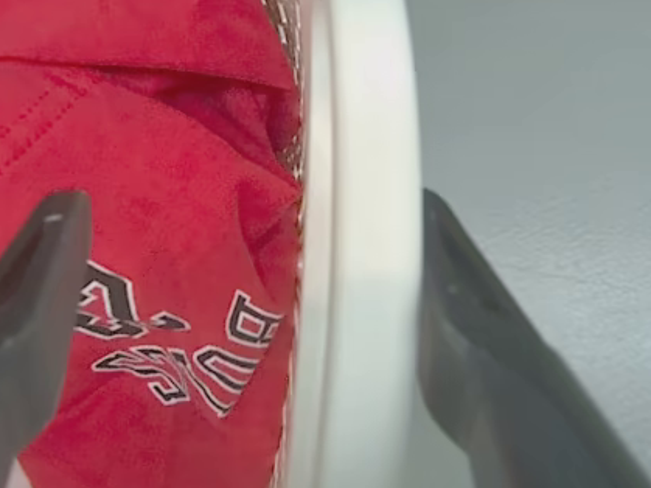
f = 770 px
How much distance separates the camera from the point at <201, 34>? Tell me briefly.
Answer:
The depth is 0.135 metres.
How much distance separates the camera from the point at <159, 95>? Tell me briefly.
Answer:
The depth is 0.136 metres.
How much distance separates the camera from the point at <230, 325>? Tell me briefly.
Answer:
The depth is 0.133 metres.
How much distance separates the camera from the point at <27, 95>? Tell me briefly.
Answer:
The depth is 0.123 metres.
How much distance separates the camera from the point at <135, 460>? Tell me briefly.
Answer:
The depth is 0.165 metres.
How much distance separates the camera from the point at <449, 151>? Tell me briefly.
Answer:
The depth is 0.238 metres.
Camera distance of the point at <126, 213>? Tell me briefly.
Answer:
Roughly 0.126 metres from the viewpoint.
